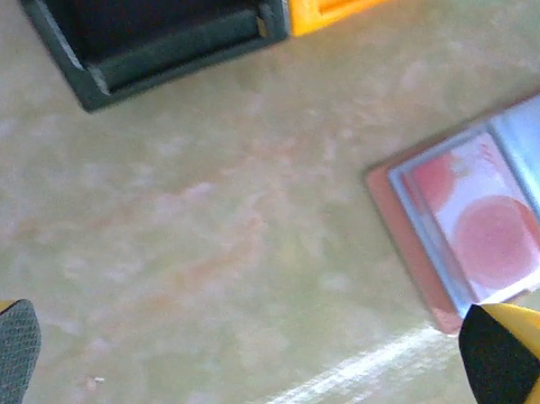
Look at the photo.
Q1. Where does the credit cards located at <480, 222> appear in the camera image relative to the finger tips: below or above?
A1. Above

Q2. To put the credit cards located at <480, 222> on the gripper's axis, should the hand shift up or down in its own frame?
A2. Down

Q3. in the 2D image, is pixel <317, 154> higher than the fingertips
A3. Yes

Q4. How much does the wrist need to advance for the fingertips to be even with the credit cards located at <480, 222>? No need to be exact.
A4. 139 millimeters

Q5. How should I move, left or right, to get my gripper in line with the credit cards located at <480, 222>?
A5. Right

